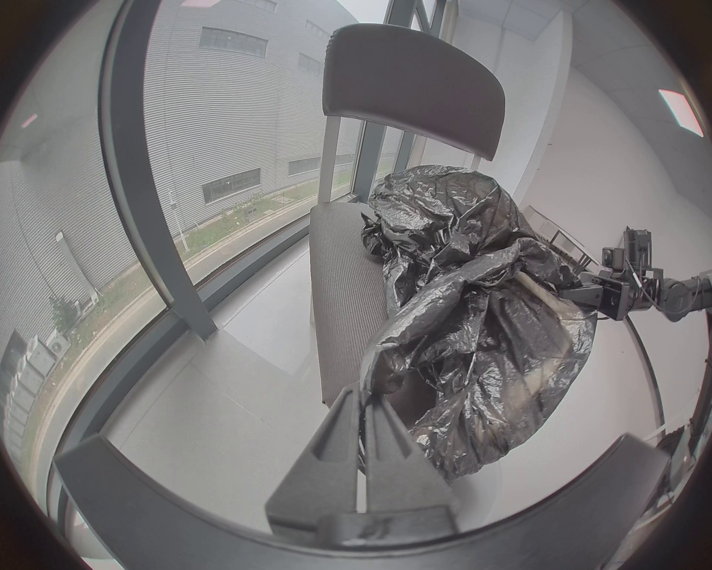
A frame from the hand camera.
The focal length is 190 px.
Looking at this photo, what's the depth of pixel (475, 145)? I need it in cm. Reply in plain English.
That's 30.3 centimetres.
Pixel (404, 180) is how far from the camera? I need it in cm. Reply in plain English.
About 19.2 centimetres from the camera.
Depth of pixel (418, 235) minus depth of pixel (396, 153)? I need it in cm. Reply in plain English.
Around -199.6 centimetres, I think.
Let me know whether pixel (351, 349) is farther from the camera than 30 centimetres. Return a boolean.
False
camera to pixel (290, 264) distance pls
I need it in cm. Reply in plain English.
It's roughly 85.8 centimetres from the lens.
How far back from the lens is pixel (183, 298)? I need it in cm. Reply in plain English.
That's 39.2 centimetres.
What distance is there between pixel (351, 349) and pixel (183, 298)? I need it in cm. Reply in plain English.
51.0 centimetres
